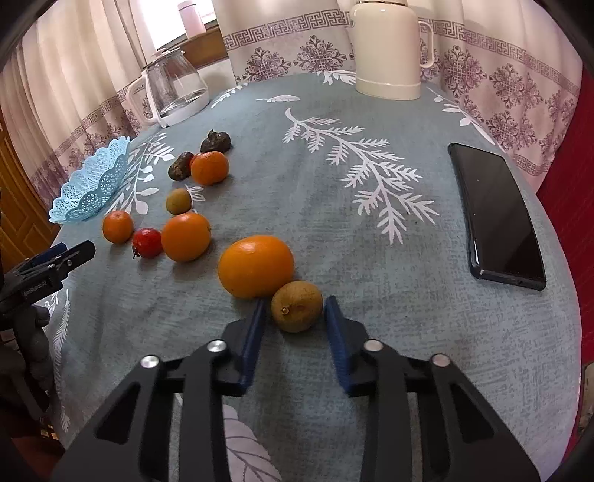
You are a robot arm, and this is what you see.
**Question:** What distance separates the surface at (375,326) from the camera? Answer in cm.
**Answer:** 11.4cm

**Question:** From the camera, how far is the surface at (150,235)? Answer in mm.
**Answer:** 173mm

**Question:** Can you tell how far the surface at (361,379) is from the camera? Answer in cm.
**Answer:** 6.3cm

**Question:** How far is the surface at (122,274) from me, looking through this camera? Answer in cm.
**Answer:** 17.3cm

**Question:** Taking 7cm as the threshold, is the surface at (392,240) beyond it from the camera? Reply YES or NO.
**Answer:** YES

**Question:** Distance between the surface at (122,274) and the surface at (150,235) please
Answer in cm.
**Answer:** 5.3cm

